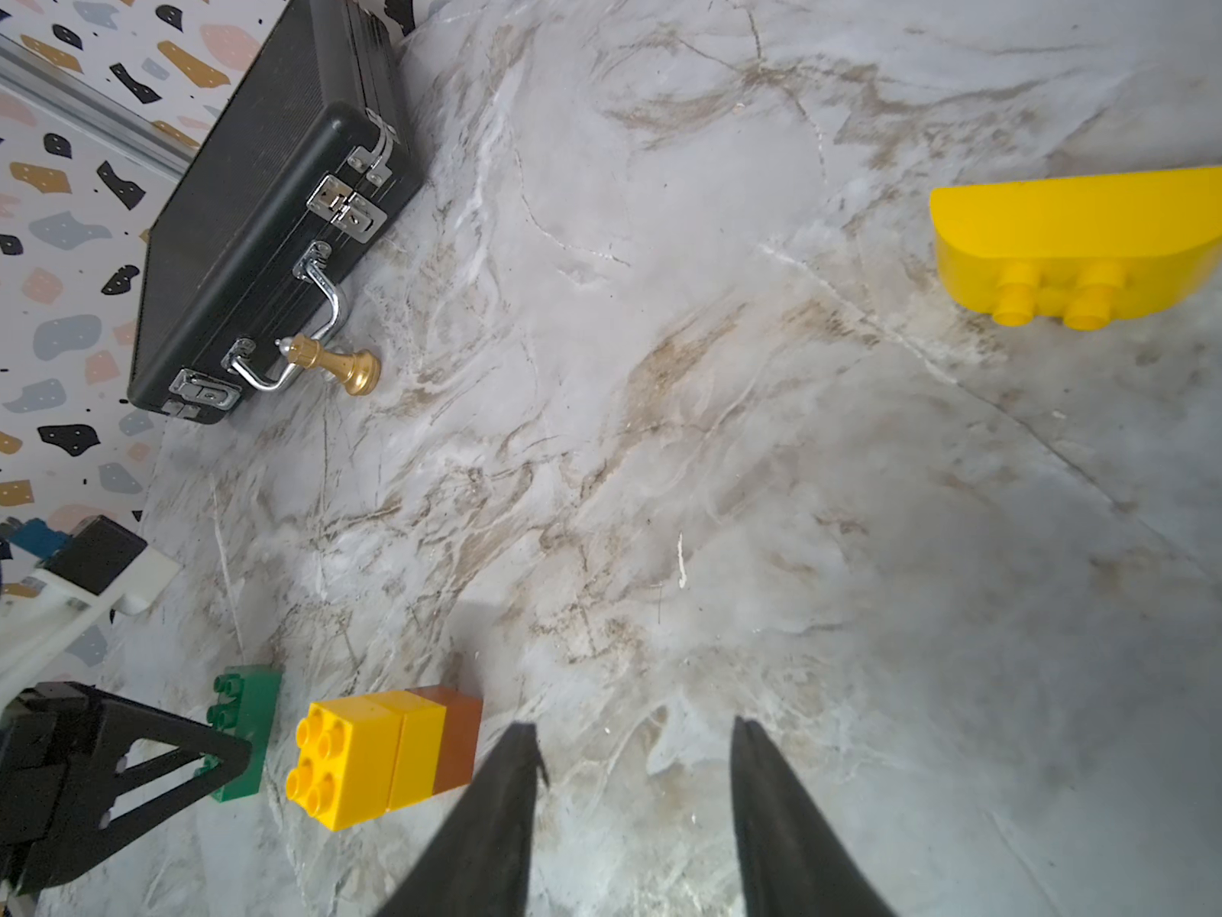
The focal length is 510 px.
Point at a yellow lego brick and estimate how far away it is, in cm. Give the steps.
Pixel: (349, 730)
Endpoints: (299, 754), (393, 771)
Size in pixels = sqrt((393 - 299)^2 + (771 - 754)^2) = 96 px
Real size ≈ 3.3 cm
Depth = focal length * real size / size in pixels = 510 * 3.3 / 96 = 17.5 cm
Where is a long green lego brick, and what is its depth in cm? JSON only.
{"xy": [247, 689], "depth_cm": 30.1}
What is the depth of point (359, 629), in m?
0.28
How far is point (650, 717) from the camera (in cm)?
18.3
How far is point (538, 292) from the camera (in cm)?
26.6
